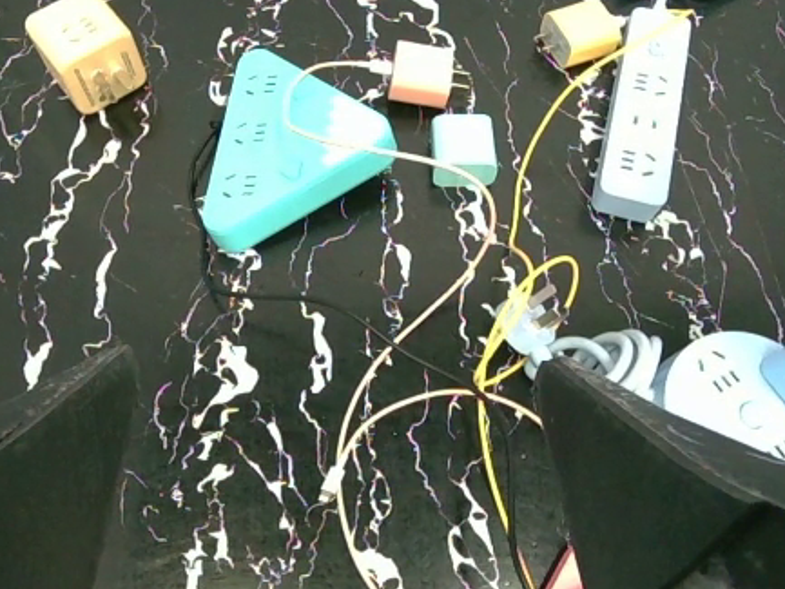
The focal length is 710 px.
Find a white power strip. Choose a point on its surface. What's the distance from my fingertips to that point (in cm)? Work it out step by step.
Where the fingertips would meet: pixel (341, 368), depth ≈ 14.9 cm
White power strip: pixel (631, 189), depth ≈ 45.9 cm
Forward = object depth - fingertip depth = 45.9 - 14.9 = 31.0 cm
Right of the fingertips ≈ 18.5 cm
Down from the fingertips ≈ -7.6 cm
Distance = √(forward² + right² + down²) = √(31.0² + 18.5² + (-7.6)²) = 36.9 cm
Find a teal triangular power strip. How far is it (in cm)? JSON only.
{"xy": [272, 174], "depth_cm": 45.3}
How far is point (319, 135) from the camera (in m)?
0.457
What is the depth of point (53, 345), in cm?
44.5
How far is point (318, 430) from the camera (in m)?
0.420
